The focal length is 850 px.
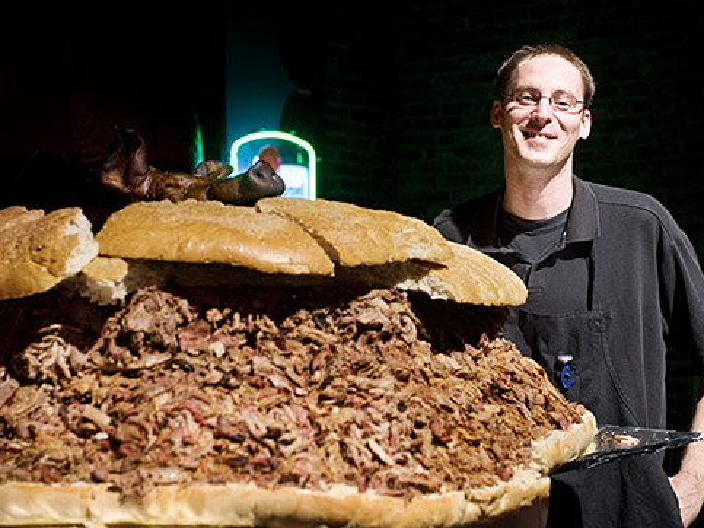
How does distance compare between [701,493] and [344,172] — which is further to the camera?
[344,172]

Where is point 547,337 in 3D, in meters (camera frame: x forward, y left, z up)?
(2.81, -0.64, -0.24)

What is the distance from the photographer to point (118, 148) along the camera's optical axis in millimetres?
2090

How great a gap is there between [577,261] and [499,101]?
2.14 ft

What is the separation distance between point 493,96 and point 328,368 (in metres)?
5.27

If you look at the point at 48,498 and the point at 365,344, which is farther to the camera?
the point at 365,344

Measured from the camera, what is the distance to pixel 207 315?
179cm

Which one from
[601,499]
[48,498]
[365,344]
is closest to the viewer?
[48,498]

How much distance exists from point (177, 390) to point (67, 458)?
24 cm

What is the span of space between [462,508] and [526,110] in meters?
1.62

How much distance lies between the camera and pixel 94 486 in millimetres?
1582

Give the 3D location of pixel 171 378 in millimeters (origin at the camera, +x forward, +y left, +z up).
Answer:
(1723, 363, -230)

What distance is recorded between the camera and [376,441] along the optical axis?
5.52 feet

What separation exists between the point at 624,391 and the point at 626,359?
0.10 m

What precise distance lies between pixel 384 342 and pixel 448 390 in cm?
19

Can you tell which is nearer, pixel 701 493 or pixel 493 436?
pixel 493 436

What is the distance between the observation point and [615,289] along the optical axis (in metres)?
2.82

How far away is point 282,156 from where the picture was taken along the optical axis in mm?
6508

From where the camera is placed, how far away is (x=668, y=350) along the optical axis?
5.94 metres

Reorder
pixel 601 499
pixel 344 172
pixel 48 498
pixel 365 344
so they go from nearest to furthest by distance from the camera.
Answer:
pixel 48 498
pixel 365 344
pixel 601 499
pixel 344 172

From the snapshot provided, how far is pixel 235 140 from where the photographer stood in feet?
20.8

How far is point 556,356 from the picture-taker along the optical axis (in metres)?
2.79

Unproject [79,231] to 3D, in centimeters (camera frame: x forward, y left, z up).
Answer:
(182, 58, 7)
